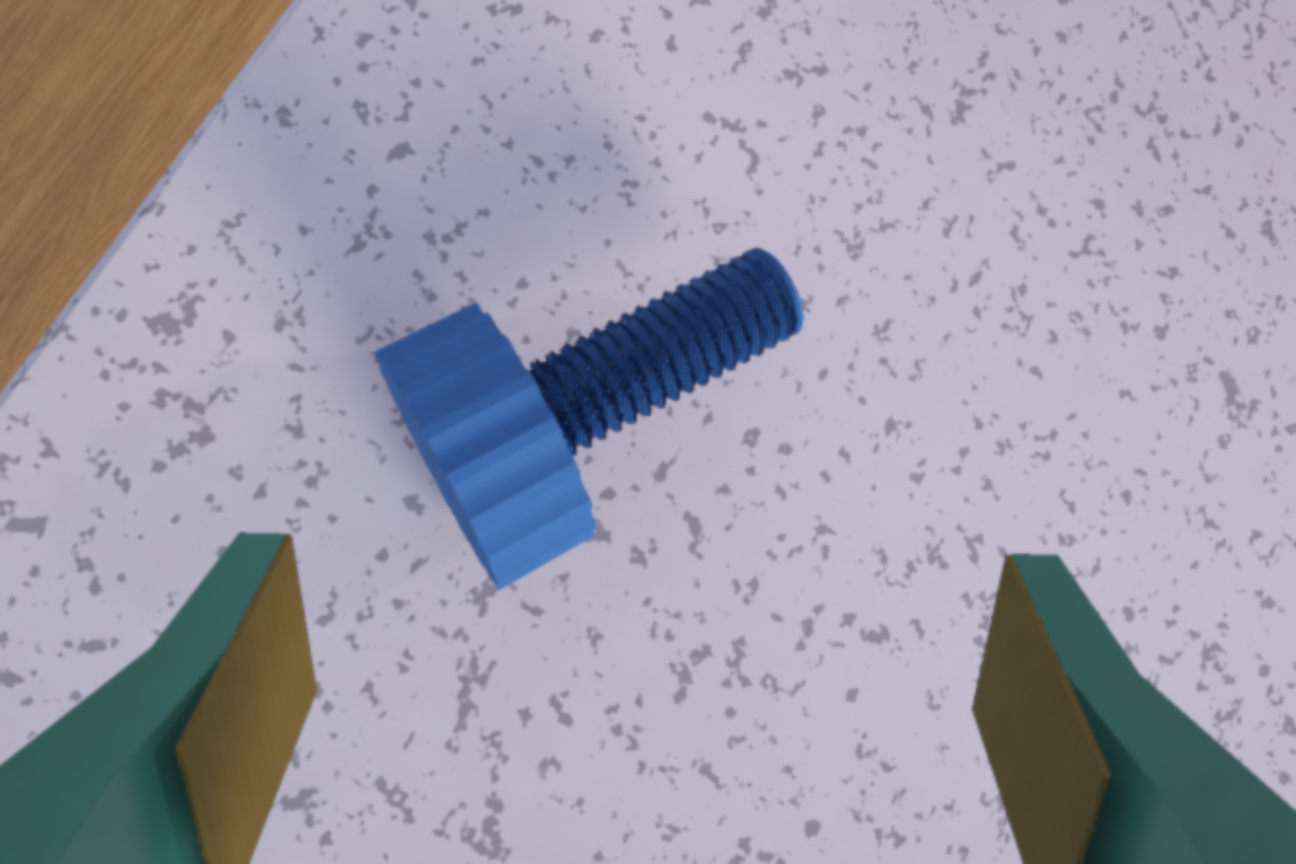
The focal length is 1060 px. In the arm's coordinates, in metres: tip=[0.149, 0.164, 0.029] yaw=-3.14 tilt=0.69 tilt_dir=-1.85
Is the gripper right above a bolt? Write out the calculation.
Bolt: pixel (585, 391)
Going straight down, the gripper lands at: (572, 595)
Offset right in the picture ≈ -0.004 m
Offset up in the picture ≈ 0.030 m
Picture right, in the arm's axes = (cos(yaw), sin(yaw)) = (cos(-3.14), sin(-3.14)) = (-1.000, -0.002)
Picture up, in the arm's axes = (-sin(yaw), cos(yaw)) = (0.002, -1.000)
Move = offset right · picture right + offset up · picture up = -0.004 · (-1.000, -0.002) + 0.030 · (0.002, -1.000) = (0.004, -0.030) m
New position = tip + move = (0.149, 0.164) + (0.004, -0.030) = (0.153, 0.134) m
Distance to move = √(0.004² + (-0.030)²) = 0.030 m
Lined up (within 0.02 m)? 0.030 ≥ 0.02, so no
